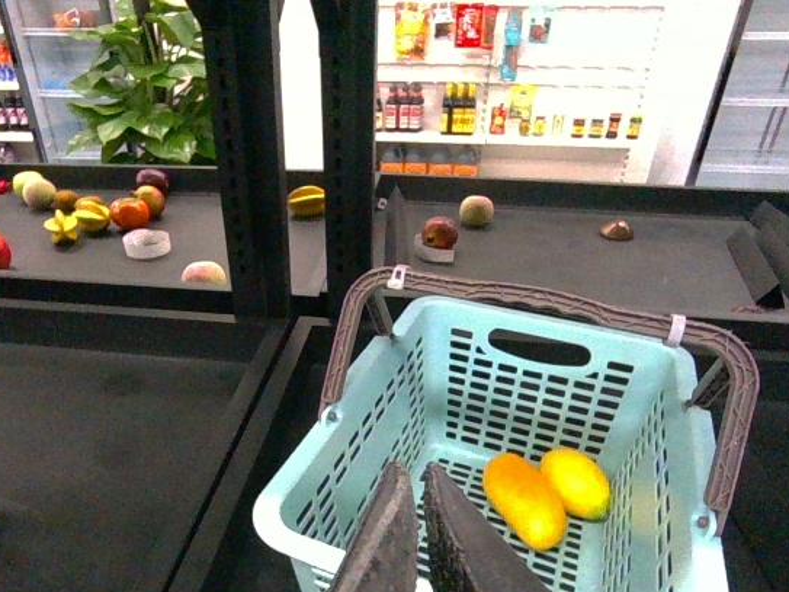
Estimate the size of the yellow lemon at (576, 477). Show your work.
True size ≈ 8.3 cm
Edges: (558, 448), (602, 518)
Apparent size = √((602 - 558)² + (518 - 448)²) = 83 px
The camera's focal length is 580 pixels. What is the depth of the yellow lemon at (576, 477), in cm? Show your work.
Depth = focal length × true size / apparent size = 580 × 8.3 / 83 = 58.0 cm
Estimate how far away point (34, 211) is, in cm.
153.5
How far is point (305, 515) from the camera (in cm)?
43.4
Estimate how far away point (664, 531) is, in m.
0.42
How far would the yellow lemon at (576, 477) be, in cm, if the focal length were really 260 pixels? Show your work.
Depth = focal length × true size / apparent size = 260 × 8.3 / 83 = 26.0 cm
